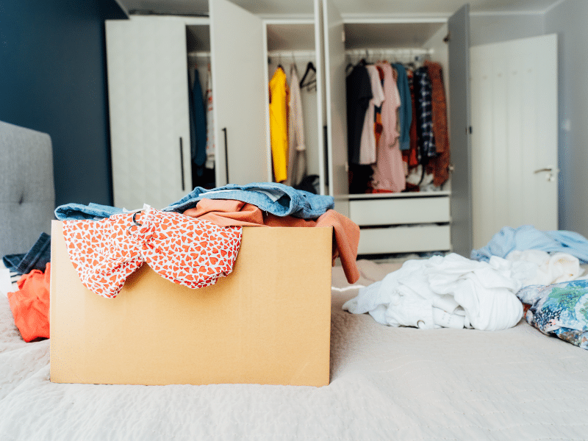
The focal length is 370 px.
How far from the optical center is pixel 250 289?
693 millimetres

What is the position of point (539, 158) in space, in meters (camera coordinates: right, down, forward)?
(1.93, -0.49, 2.89)

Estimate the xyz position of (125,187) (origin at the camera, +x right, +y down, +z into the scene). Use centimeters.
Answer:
(-116, -22, 253)

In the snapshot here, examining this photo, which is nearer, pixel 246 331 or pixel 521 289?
pixel 246 331

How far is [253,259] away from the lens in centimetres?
69

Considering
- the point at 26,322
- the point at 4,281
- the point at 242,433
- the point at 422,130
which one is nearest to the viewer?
the point at 242,433

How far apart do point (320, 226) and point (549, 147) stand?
2.94 metres

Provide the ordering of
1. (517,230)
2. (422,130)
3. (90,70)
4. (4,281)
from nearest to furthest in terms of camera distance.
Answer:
(4,281) → (517,230) → (90,70) → (422,130)

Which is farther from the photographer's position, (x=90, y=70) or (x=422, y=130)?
(x=422, y=130)

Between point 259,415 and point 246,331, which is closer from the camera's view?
point 259,415

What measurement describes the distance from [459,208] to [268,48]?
1.95 meters

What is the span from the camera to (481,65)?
297 centimetres

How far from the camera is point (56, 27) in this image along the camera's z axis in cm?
190

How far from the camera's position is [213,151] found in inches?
104

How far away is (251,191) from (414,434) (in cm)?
50

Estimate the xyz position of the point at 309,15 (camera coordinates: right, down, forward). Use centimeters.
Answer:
(12, -163, 292)

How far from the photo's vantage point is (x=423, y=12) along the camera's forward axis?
298 centimetres

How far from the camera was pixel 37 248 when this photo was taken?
1.11m

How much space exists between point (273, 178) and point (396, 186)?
39.0 inches

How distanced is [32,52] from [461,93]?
8.50 feet

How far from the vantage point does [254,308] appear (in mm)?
698

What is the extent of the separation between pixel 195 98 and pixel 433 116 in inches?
71.9

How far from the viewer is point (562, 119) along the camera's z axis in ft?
9.60
